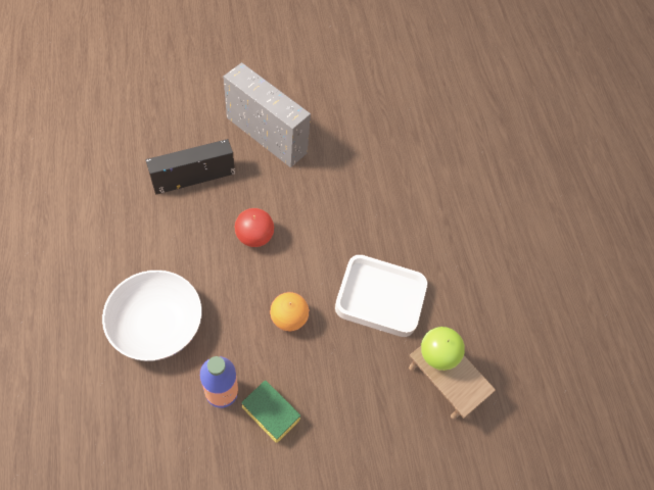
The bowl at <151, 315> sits 1.32 m from the camera.
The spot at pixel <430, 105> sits 1.65 m from the camera.
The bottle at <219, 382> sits 1.13 m from the camera.
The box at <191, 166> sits 1.42 m from the camera.
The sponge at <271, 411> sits 1.22 m from the camera.
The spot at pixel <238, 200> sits 1.47 m from the camera.
